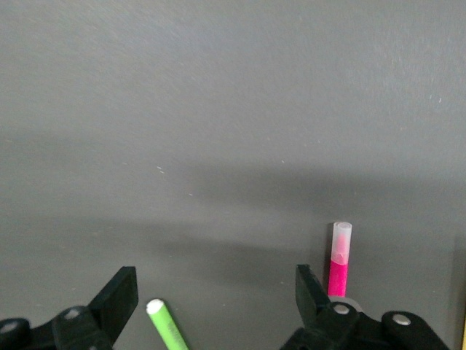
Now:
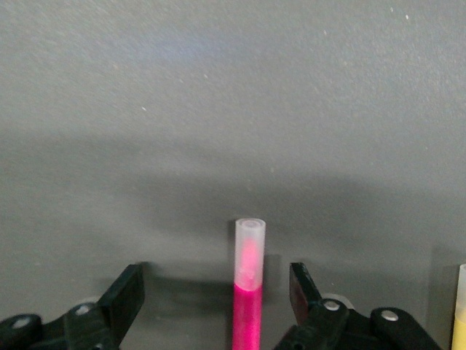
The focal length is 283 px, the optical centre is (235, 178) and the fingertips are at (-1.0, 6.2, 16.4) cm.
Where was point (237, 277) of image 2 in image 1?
[334, 257]
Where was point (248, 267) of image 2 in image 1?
[342, 251]
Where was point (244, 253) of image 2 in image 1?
[339, 243]
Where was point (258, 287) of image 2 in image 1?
[346, 263]
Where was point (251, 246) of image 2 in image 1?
[344, 239]
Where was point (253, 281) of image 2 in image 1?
[344, 259]
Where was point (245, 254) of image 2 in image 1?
[340, 244]
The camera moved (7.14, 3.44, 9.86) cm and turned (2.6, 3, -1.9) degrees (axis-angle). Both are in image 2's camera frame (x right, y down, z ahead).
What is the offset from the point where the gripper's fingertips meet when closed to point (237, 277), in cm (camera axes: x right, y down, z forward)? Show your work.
In image 1: (334, 257)
Lens distortion: small
Without the rotation = (334, 257) rotated by (-2.6, -3, 1.9) degrees = (316, 273)
Shift in x = 316 - 237 = 79 px
Pixels from centre = 316 - 235 = 81 px
Depth = (focal length * move right - pixels from centre * move ahead) / shift = (283 * 7.14 - 81 * 9.86) / 79 = (2020.62 - 798.66) / 79 = 1221.96 / 79 = 15.5 cm
Right of the camera = (x - centre x) * depth / focal length = (237 - 235) * 15.5 / 283 = 0.1 cm
Down from the camera = (y - centre y) * depth / focal length = (277 - 178) * 15.5 / 283 = 5.4 cm
Offset = (right, down, depth) - fingertips = (0.1, 5.4, 15.5) - (-1.0, 6.2, 16.4) = (1.1, -0.8, -0.9) cm
Between the fingers? yes
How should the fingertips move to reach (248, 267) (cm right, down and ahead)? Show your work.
In image 1: (342, 251)
Lens distortion: small
Without the rotation = (342, 251) rotated by (-2.6, -3, 1.9) degrees = (324, 267)
Shift in x = 324 - 248 = 76 px
Pixels from centre = 324 - 235 = 89 px
Depth = (focal length * move right - pixels from centre * move ahead) / shift = (283 * 7.14 - 89 * 9.86) / 76 = (2020.62 - 877.54) / 76 = 1143.08 / 76 = 15.0 cm
Right of the camera = (x - centre x) * depth / focal length = (248 - 235) * 15.0 / 283 = 0.7 cm
Down from the camera = (y - centre y) * depth / focal length = (267 - 178) * 15.0 / 283 = 4.7 cm
Offset = (right, down, depth) - fingertips = (0.7, 4.7, 15.0) - (-1.0, 6.2, 16.4) = (1.7, -1.5, -1.4) cm
Between the fingers? maybe
